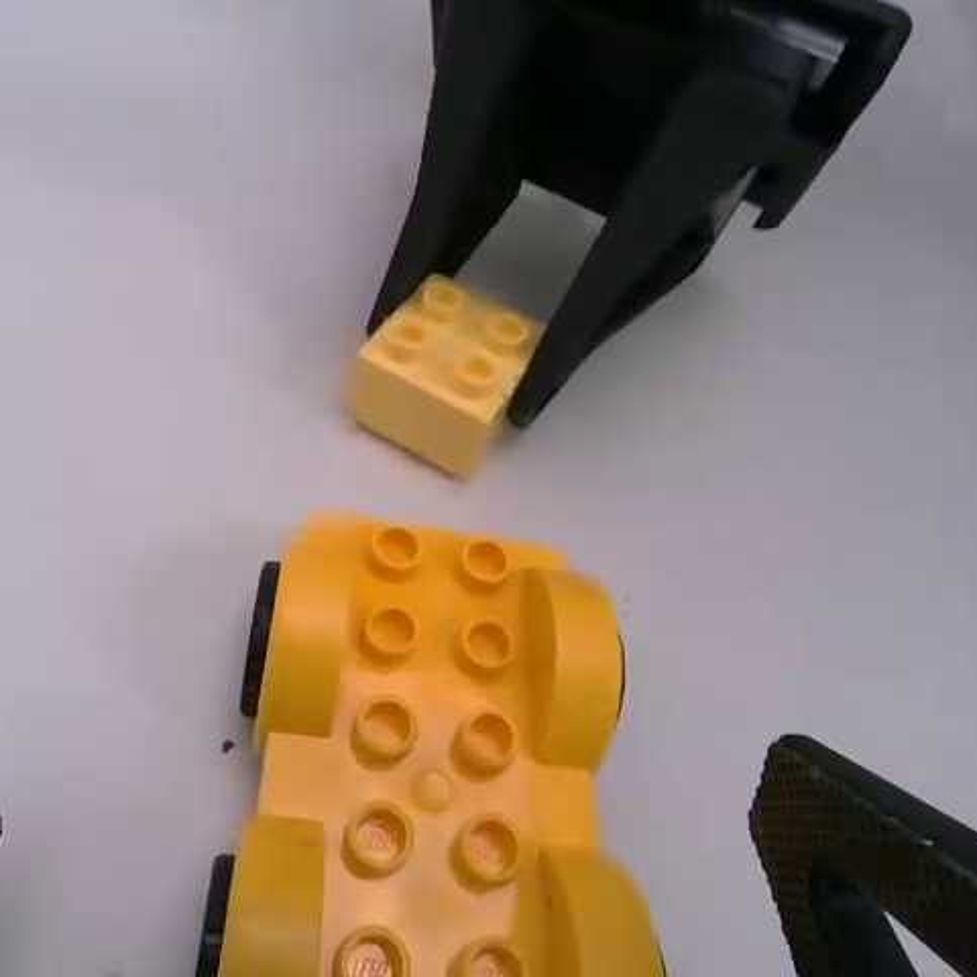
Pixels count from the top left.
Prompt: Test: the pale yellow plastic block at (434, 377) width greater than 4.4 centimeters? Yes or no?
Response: no

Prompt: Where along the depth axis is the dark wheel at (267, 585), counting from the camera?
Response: 13.1 centimeters

